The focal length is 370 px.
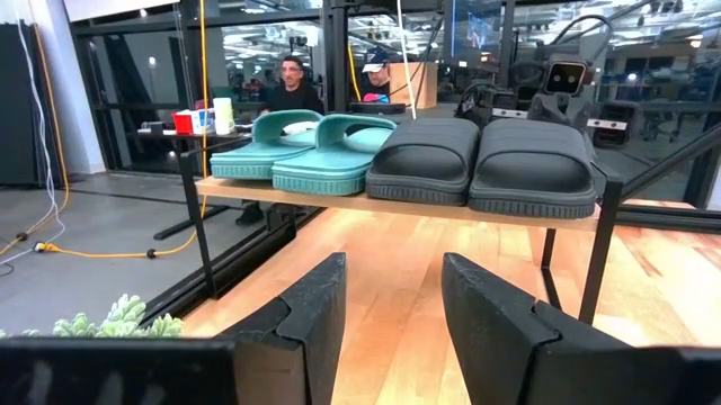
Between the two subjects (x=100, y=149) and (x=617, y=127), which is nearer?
(x=617, y=127)

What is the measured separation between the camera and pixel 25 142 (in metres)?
3.49

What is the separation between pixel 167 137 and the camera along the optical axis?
7.610 feet

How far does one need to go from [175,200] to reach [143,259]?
1.25 m

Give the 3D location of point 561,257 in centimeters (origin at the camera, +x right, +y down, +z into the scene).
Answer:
(29.0, 7.5, 53.1)

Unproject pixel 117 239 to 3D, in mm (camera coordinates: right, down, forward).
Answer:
(-1830, 244, 2685)

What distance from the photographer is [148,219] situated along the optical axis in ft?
10.01

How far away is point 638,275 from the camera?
0.48m

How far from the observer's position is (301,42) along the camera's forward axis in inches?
139.13

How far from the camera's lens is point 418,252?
0.55 metres

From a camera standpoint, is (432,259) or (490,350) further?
(432,259)

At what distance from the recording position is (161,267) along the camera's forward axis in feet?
7.54

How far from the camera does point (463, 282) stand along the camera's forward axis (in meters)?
0.09

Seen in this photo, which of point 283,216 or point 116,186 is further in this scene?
point 116,186

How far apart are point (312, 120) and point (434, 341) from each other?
299 millimetres

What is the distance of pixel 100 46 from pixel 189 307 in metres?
4.98

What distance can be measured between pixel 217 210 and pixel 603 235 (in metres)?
3.25

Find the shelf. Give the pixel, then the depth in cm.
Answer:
[393,205], 31.5 cm
